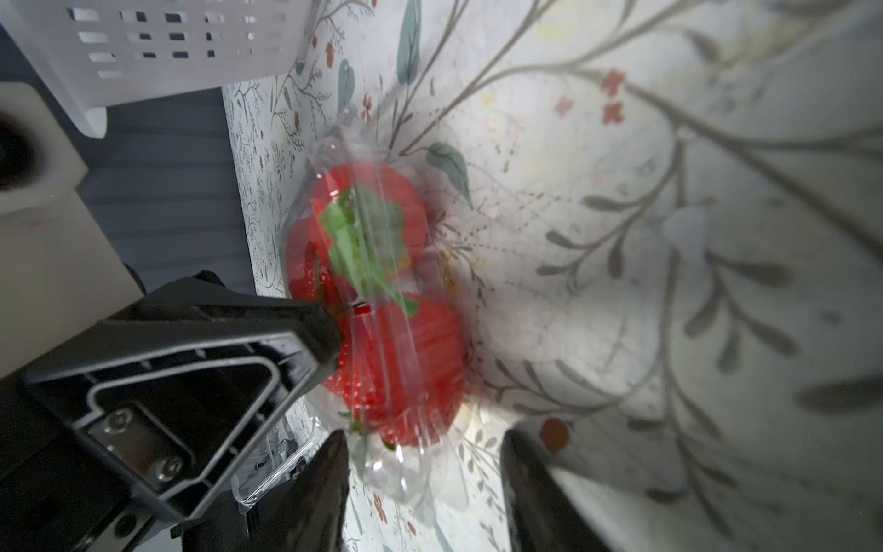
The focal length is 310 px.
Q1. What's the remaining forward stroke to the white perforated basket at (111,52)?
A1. Looks like 8.5 cm.

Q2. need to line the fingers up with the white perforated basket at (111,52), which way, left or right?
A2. Left.

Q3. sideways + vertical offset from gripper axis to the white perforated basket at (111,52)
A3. Go 12.9 cm left and 10.6 cm up.

